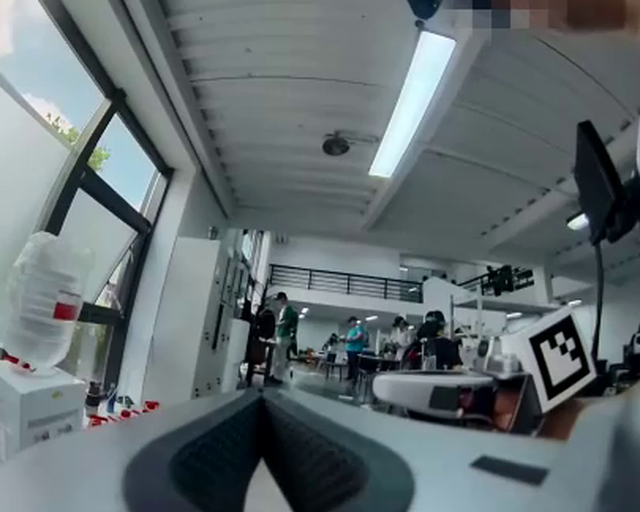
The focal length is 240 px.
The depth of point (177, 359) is five feet.
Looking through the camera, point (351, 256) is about sixteen feet away.
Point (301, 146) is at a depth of seven feet.
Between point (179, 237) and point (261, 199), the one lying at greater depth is point (261, 199).
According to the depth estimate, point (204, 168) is seven feet from the camera.
